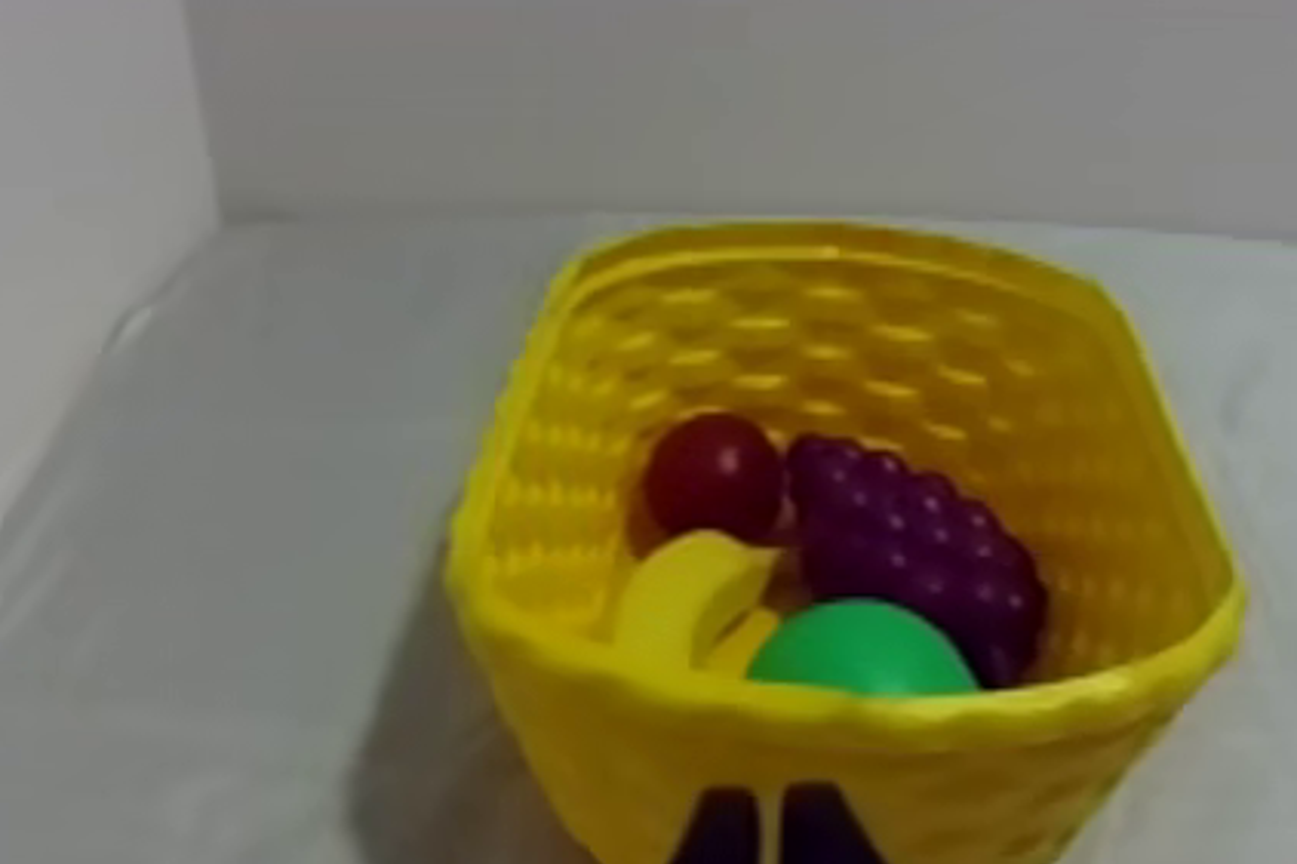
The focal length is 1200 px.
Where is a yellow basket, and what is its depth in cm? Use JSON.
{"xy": [600, 730], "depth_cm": 25.1}
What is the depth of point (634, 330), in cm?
41.8
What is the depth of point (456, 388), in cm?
53.7
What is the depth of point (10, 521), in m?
0.47
